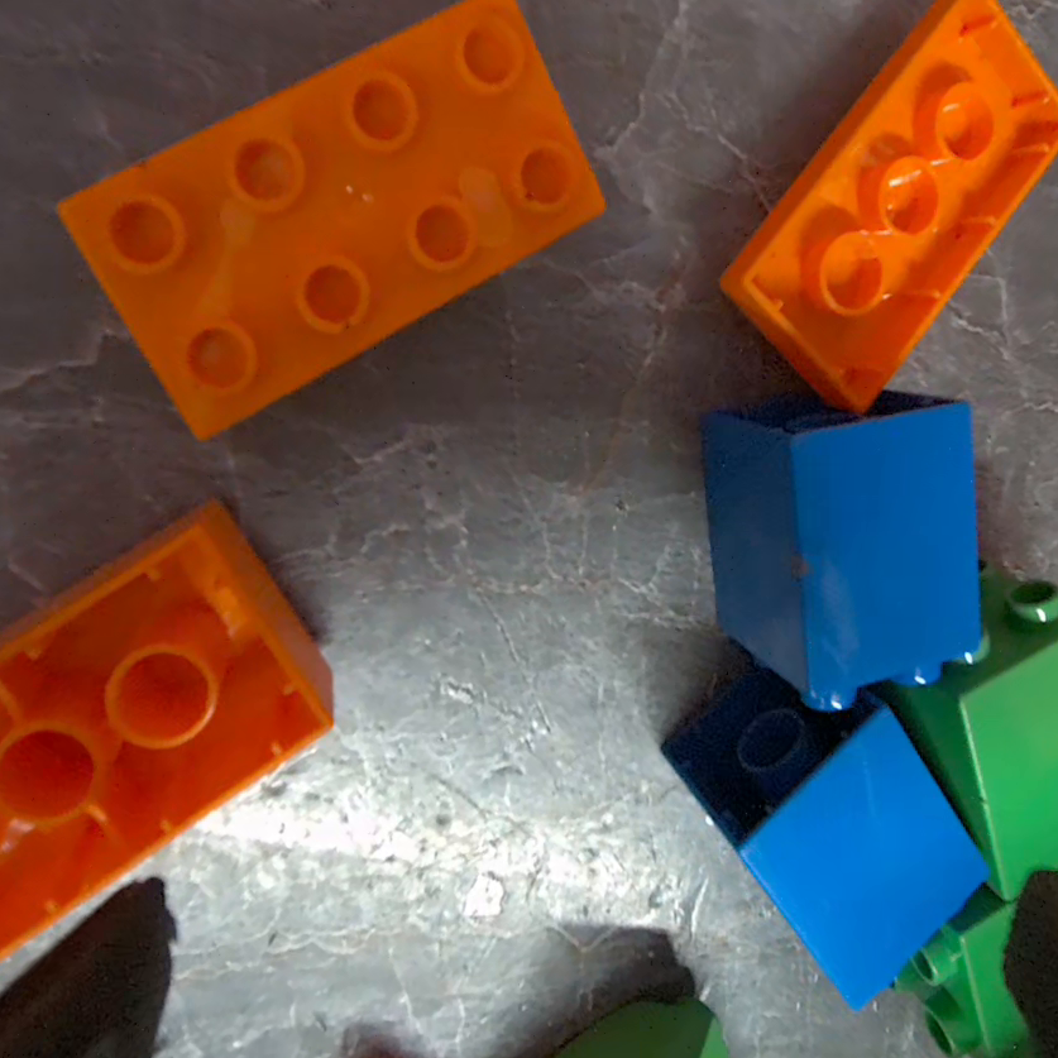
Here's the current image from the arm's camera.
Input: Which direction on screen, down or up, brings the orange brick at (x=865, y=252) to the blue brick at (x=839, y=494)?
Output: Down.
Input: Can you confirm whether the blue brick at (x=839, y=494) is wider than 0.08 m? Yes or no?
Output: No.
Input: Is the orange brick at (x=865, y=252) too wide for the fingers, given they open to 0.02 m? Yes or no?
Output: Yes.
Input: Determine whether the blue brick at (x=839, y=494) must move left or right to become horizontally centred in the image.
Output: Left.
